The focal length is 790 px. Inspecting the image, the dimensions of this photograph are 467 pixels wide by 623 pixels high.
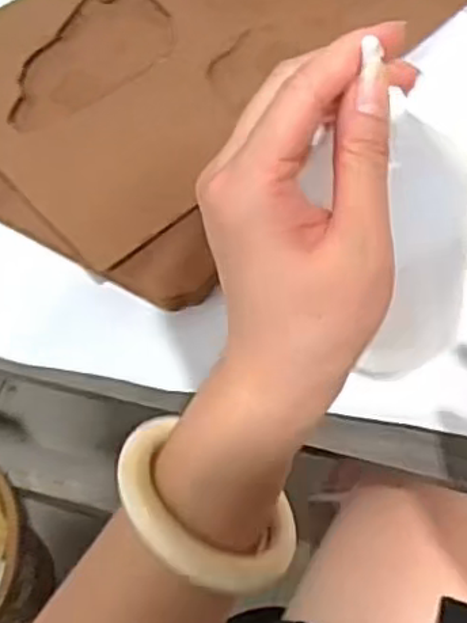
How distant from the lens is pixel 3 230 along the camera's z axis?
1.654ft

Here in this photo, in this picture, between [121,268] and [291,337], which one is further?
[121,268]

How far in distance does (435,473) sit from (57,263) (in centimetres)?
24.9

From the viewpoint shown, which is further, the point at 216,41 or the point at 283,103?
the point at 216,41

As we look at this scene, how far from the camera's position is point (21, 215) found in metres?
0.50

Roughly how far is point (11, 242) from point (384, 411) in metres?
0.25

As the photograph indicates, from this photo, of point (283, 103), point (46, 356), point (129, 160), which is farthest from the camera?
point (129, 160)

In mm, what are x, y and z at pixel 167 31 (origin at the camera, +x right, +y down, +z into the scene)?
(-47, -199, 555)

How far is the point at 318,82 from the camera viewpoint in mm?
270

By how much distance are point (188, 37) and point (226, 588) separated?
0.39m

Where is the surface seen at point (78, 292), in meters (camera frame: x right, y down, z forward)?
(-0.091, -0.012, 0.468)

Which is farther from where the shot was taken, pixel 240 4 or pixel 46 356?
pixel 240 4

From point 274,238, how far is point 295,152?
31mm

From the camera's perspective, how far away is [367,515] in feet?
1.62

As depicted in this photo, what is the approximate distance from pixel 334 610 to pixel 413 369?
15.5 cm

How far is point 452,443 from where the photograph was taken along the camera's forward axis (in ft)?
1.37

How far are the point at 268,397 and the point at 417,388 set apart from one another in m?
0.16

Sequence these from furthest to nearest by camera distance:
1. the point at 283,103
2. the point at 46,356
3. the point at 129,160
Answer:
the point at 129,160 > the point at 46,356 > the point at 283,103

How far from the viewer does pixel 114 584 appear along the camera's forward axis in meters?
0.31

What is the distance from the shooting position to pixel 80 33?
56.0cm

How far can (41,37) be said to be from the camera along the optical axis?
559 millimetres

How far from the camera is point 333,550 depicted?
1.640ft

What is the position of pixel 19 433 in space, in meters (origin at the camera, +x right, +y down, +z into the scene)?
(-0.324, 0.184, 1.232)
